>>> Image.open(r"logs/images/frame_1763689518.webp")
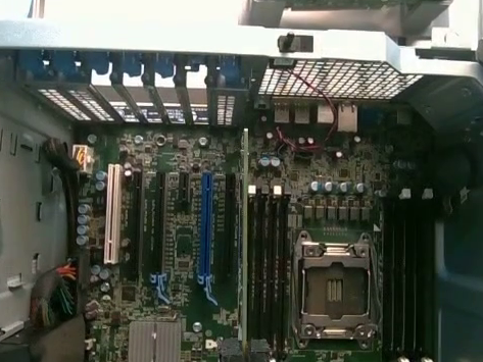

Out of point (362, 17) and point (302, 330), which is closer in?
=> point (302, 330)
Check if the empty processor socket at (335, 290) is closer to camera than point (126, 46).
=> nope
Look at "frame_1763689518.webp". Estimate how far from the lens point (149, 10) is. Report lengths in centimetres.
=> ~39 centimetres
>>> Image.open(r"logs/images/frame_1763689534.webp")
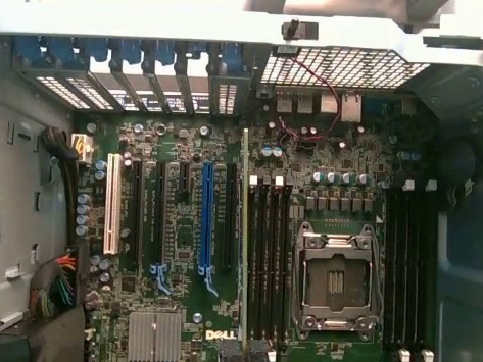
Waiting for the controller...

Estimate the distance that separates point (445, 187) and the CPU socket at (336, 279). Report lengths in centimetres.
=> ~13 centimetres
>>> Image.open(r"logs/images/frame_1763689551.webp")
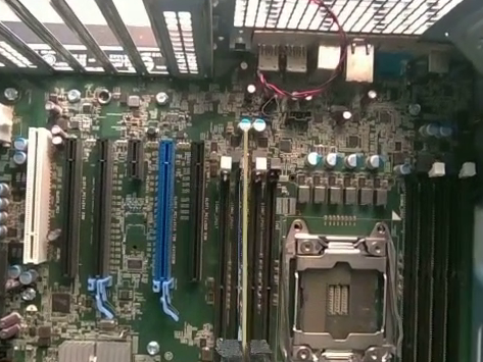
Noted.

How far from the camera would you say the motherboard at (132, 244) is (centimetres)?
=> ~26 centimetres
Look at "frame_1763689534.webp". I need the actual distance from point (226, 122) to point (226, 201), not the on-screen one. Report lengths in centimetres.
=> ~7 centimetres
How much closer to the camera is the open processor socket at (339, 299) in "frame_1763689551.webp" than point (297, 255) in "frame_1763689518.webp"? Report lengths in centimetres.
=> 9 centimetres
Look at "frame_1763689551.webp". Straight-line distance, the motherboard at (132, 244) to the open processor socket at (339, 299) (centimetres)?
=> ~14 centimetres
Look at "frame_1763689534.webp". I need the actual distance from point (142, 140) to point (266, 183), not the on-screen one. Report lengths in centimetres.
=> ~12 centimetres
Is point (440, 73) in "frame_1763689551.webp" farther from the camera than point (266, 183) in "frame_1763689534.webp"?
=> nope
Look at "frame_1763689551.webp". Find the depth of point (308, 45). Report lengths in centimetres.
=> ~26 centimetres
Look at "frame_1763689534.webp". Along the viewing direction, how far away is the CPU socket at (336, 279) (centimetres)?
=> ~36 centimetres
